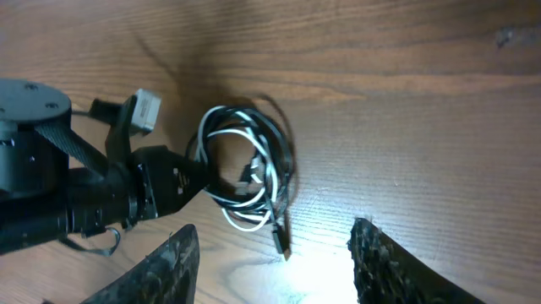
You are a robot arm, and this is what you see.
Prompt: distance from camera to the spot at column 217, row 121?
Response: approximately 333 mm

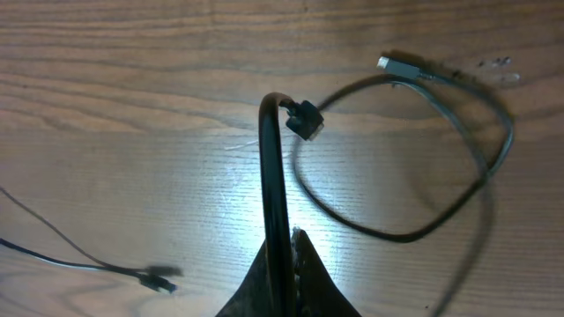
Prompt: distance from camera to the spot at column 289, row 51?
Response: approximately 209 mm

